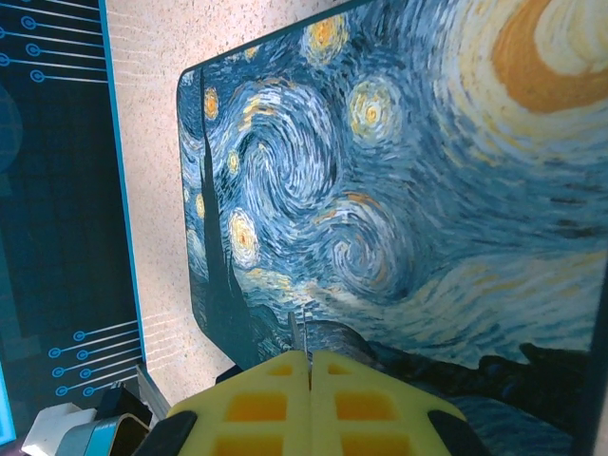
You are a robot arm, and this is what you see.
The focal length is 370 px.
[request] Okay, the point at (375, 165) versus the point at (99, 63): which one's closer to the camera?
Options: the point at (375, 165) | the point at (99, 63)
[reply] the point at (375, 165)
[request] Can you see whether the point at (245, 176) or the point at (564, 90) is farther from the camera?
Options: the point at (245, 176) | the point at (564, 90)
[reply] the point at (245, 176)
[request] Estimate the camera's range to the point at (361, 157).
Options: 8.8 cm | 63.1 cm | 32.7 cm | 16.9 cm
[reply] 8.8 cm
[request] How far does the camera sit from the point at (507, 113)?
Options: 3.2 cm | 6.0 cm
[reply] 6.0 cm
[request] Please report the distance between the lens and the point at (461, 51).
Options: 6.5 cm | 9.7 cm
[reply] 6.5 cm
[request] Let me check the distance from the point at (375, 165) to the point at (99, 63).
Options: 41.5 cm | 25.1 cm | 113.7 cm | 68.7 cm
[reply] 68.7 cm
